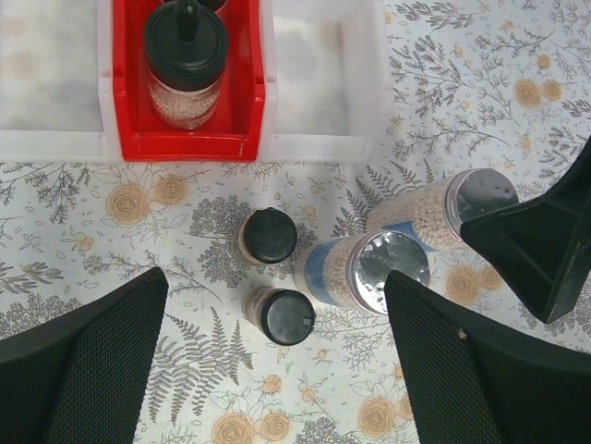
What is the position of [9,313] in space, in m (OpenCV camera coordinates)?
(-0.249, 0.079, 0.333)

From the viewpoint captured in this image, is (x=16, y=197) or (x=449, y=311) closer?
(x=449, y=311)

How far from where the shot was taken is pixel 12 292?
1.101ft

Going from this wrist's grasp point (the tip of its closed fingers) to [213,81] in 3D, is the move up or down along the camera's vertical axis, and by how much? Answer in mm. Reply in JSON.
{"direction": "up", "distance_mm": 130}

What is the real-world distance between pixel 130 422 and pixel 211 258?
0.28 meters

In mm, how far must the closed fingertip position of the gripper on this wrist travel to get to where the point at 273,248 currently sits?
145

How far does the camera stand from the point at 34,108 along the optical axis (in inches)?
14.06

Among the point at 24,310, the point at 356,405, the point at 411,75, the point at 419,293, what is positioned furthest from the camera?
the point at 411,75

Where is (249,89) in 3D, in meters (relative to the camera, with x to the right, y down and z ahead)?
(-0.041, -0.116, 0.348)

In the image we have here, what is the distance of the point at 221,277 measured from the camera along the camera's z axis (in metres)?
0.39

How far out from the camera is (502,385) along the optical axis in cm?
7.3

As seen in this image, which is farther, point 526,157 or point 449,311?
point 526,157

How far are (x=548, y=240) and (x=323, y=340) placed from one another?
249 millimetres

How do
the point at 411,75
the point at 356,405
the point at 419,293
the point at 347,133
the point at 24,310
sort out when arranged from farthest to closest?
the point at 411,75, the point at 347,133, the point at 356,405, the point at 24,310, the point at 419,293

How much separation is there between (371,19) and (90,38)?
0.27 metres

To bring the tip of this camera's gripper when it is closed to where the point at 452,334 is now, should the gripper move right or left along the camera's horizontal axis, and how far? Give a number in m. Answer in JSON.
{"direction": "right", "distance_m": 0.044}

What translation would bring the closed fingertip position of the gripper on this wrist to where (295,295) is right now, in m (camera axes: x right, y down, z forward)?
(0.006, 0.034, 0.146)

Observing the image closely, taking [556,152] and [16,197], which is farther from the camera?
[556,152]

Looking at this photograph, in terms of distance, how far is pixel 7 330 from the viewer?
33.1cm

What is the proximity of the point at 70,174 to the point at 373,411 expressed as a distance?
37.8 cm

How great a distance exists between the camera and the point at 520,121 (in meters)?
0.51

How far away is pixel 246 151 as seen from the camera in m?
0.37

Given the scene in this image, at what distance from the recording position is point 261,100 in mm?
338

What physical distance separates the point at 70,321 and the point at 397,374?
390 millimetres

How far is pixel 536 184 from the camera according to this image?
19.64 inches

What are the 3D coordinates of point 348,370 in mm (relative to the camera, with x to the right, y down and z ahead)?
(54, 152, 406)

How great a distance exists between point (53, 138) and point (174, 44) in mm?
133
